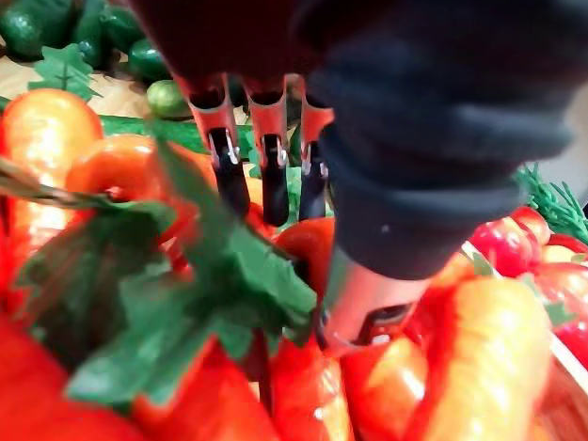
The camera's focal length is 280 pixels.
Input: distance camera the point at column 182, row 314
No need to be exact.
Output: 9 cm
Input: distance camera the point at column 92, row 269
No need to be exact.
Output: 11 cm
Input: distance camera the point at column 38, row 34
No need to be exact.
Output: 31 cm
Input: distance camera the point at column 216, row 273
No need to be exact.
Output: 10 cm
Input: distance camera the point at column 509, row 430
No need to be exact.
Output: 7 cm
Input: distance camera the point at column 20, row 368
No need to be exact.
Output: 7 cm
